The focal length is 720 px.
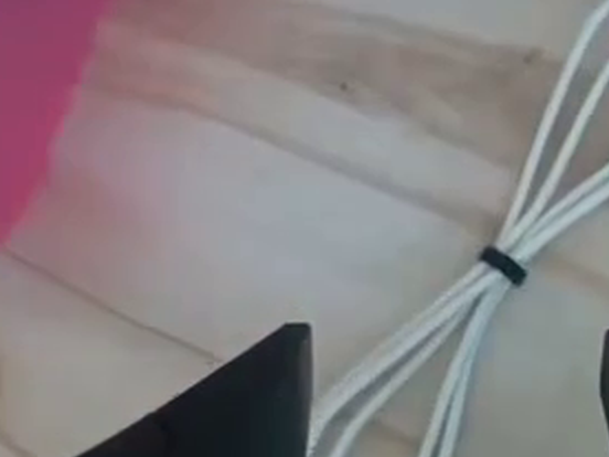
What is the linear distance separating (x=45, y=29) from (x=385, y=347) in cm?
13.4

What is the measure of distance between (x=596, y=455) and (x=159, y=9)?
174mm

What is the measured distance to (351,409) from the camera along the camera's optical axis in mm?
196

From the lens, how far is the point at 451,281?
0.630 ft

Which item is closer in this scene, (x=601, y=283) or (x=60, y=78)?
(x=601, y=283)

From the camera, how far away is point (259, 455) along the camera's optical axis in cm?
7.9

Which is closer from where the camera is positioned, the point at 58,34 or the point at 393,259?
the point at 393,259

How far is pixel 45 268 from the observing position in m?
0.216

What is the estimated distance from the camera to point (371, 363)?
0.195 m

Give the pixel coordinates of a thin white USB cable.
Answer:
[515,263]

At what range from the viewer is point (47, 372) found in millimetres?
214

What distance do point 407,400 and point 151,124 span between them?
106 millimetres

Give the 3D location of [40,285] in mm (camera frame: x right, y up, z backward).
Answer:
(-75, -16, -216)

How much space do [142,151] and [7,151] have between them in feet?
0.131

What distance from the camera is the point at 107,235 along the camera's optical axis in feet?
0.698

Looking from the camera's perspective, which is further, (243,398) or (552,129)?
(552,129)

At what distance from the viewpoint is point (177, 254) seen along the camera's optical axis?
0.208 metres

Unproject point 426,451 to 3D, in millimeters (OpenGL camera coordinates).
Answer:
(33, -60, -190)
